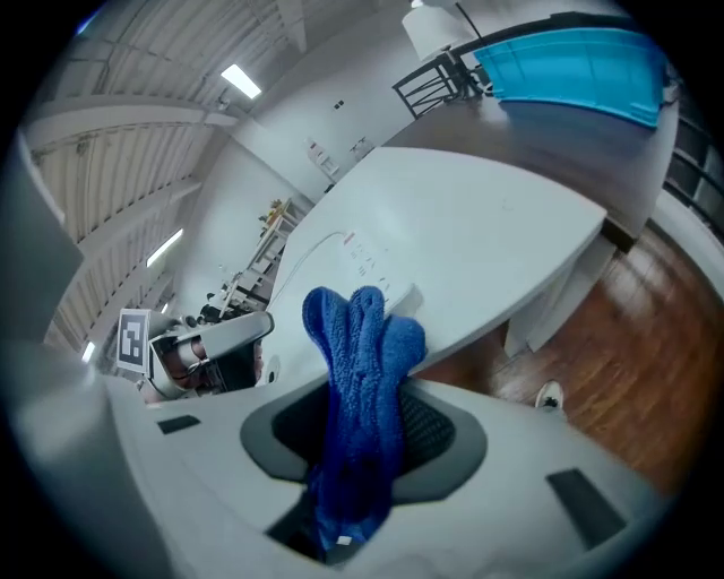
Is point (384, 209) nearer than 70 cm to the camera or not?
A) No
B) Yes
B) Yes
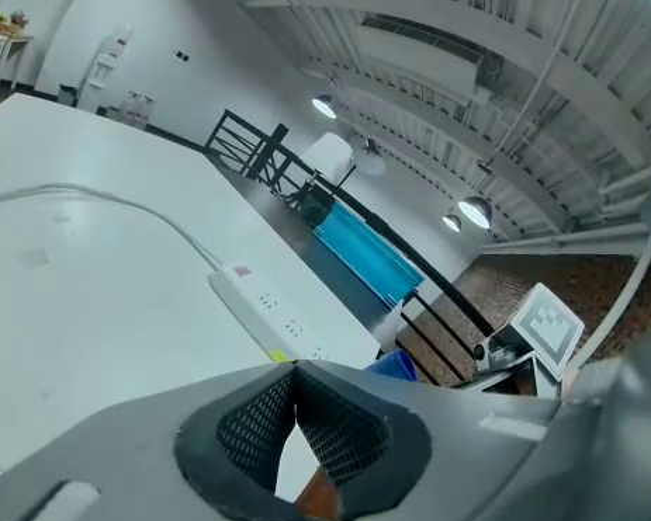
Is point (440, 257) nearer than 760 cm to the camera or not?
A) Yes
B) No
A) Yes
